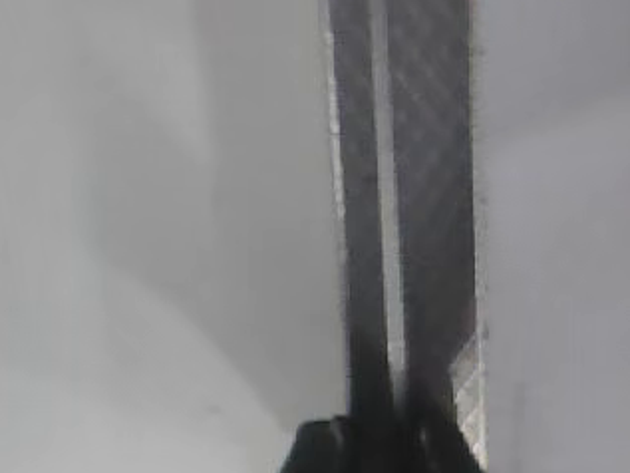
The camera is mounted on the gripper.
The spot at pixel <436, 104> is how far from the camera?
10.7 cm
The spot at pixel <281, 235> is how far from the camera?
12.4 cm
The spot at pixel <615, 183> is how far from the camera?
12.0 cm
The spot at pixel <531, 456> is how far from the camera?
13.1 cm
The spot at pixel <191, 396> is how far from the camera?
13.2 cm
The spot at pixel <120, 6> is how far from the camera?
11.8 cm
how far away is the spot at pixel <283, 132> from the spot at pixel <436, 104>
2.1 cm
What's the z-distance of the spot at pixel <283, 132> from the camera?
11.9 cm
